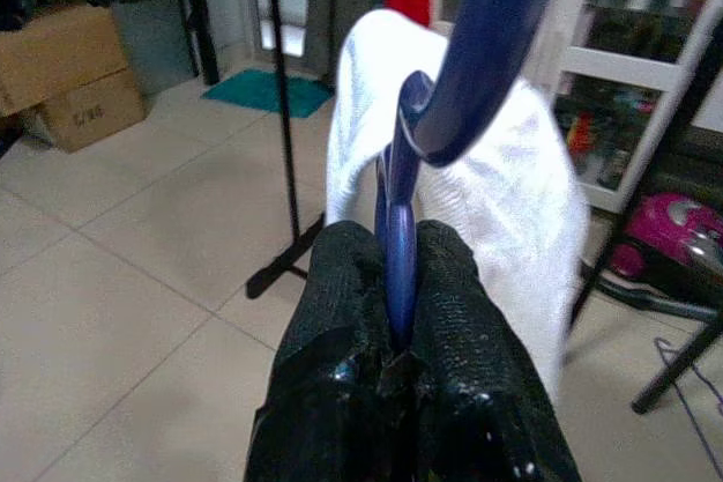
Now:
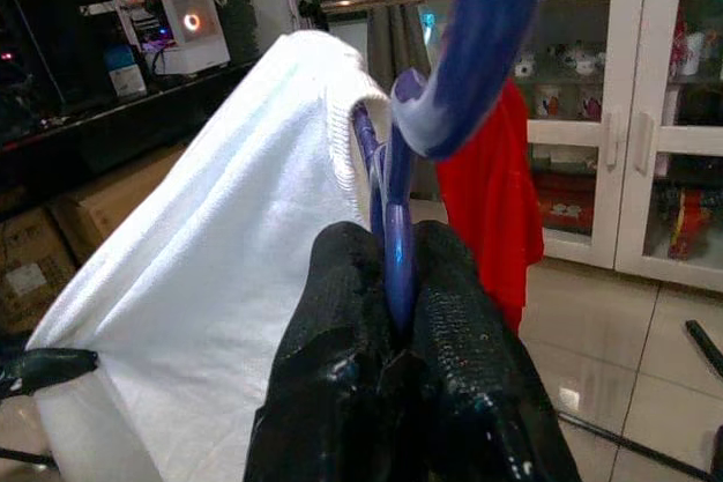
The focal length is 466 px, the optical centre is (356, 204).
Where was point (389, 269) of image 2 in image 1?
on the gripper
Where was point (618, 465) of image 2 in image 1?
hidden
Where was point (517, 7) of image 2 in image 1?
on the gripper
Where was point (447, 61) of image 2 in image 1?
on the gripper
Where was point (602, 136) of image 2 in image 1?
hidden
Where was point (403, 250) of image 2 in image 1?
on the gripper
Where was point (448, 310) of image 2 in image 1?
on the gripper
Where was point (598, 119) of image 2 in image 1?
hidden
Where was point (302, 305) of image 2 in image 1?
on the gripper
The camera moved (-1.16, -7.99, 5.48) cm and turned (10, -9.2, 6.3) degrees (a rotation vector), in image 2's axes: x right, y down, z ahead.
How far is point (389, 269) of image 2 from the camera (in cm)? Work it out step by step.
In image 1: it moves with the camera, so can't triangulate
Estimated depth: about 7.4 cm
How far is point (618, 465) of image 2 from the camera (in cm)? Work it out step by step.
In image 1: hidden, so can't triangulate
Estimated depth: about 85.2 cm
